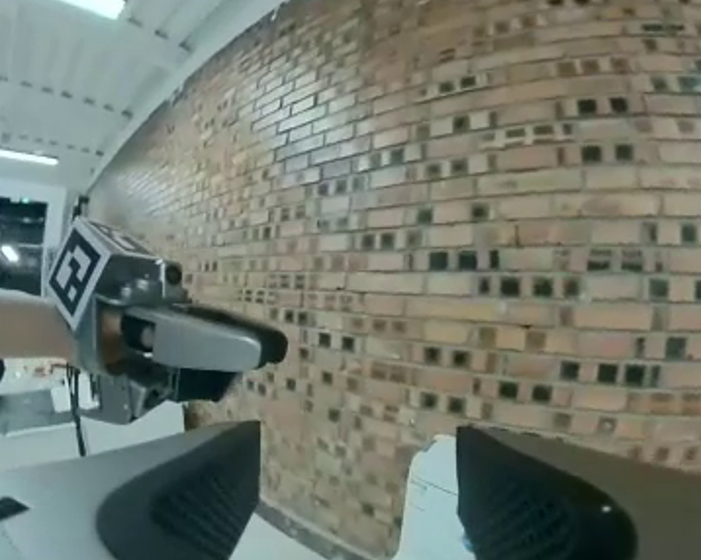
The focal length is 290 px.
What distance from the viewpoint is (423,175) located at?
76.3 cm

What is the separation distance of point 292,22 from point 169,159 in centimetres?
118.9

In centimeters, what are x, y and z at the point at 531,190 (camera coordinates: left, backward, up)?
(-42.4, -61.0, 21.0)

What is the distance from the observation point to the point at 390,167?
0.821 meters

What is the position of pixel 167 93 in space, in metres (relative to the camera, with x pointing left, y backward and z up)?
(1.485, -1.936, 1.511)

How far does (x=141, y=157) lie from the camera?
211.5cm

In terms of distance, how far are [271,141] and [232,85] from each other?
607mm

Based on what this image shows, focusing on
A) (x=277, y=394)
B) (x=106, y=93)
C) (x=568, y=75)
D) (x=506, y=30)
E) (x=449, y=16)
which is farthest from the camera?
(x=106, y=93)

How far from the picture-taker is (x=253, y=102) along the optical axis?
48.09 inches

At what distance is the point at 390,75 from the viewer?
2.714ft

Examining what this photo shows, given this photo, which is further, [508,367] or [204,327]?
[508,367]

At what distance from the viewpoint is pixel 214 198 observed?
134.9 centimetres

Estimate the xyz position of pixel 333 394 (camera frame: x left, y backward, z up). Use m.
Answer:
(0.055, -0.910, -0.368)

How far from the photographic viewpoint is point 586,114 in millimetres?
528

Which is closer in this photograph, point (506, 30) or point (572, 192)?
point (572, 192)

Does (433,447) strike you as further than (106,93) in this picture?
No

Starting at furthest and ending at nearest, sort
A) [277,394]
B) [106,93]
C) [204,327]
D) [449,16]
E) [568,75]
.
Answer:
1. [106,93]
2. [277,394]
3. [449,16]
4. [568,75]
5. [204,327]

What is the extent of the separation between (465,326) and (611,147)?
1.811 ft

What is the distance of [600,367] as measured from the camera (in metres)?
0.514

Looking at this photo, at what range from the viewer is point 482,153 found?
0.675m

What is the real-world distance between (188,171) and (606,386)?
201.7 cm

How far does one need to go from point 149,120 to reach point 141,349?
2905 millimetres

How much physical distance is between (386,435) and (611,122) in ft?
3.317
